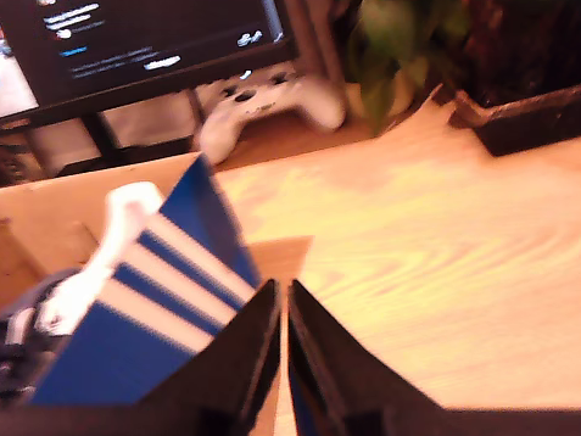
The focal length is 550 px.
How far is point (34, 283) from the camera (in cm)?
43.0
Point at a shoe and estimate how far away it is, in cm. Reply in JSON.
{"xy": [72, 298], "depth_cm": 26.2}
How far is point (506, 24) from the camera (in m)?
0.458
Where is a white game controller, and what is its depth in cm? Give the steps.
Pixel: (267, 104)
Opposite edges: (197, 133), (339, 91)
Span in pixels = √((339 - 197)² + (133 - 91)²) = 148 px
Physical span ≈ 15.9 cm
Depth = focal length × physical span / span in pixels = 550 × 15.9 / 148 = 59.1 cm
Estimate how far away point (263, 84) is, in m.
0.609
